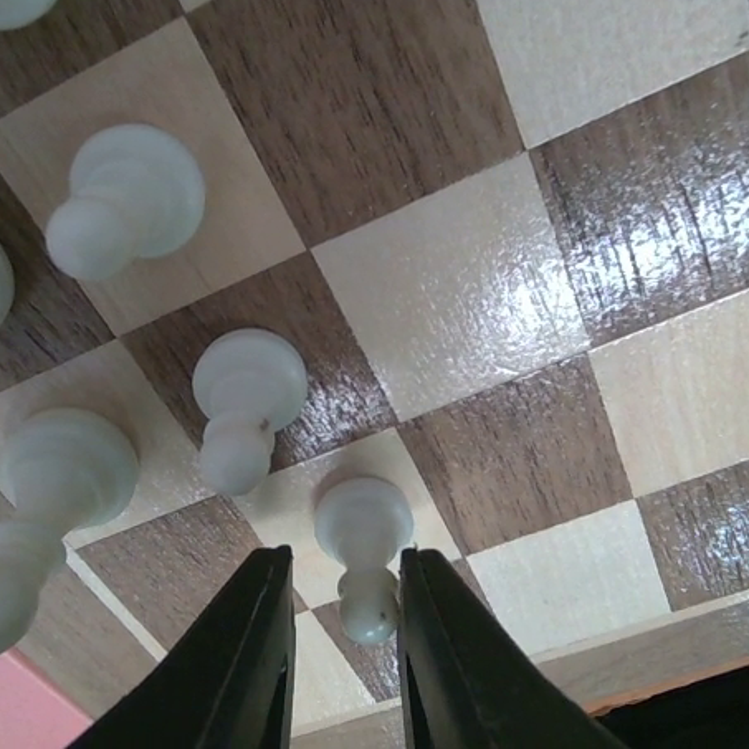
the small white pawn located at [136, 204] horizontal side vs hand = left
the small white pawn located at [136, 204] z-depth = 2.7 inches
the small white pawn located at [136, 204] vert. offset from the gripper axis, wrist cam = up by 2.2 inches
